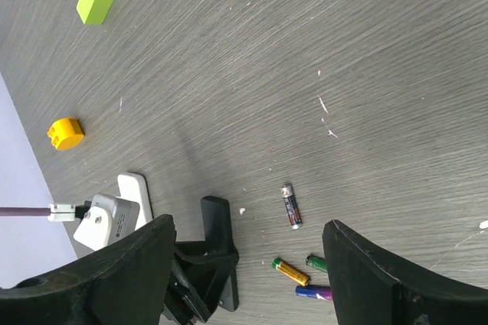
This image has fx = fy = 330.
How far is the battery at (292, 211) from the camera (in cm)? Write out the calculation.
Physical span ≈ 4.4 cm
Edges: (285, 184), (297, 228)
Span in the image = √((297 - 285)² + (228 - 184)²) = 46 px
Distance = focal length · physical span / span in the image = 330 · 4.4 / 46 = 31.6 cm
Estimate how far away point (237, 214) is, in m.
0.38
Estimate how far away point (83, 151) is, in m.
0.58
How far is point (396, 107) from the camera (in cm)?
23.7
